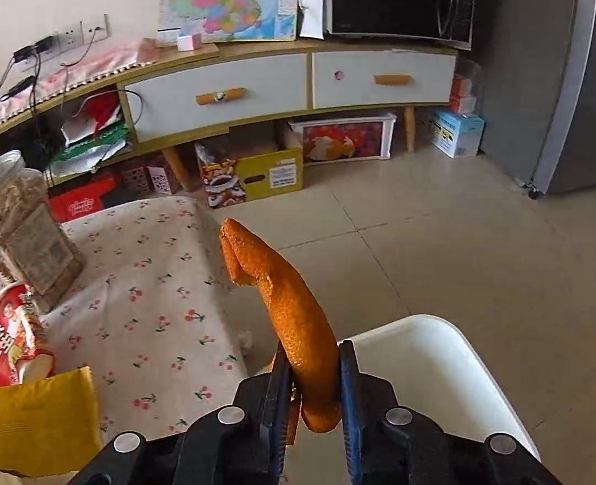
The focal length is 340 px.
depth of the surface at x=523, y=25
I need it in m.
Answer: 0.711
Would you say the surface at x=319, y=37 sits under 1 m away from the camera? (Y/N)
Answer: Y
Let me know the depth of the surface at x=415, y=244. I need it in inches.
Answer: 31.0
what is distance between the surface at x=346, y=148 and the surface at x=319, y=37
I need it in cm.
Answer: 38.7
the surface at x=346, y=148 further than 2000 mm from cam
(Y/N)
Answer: N
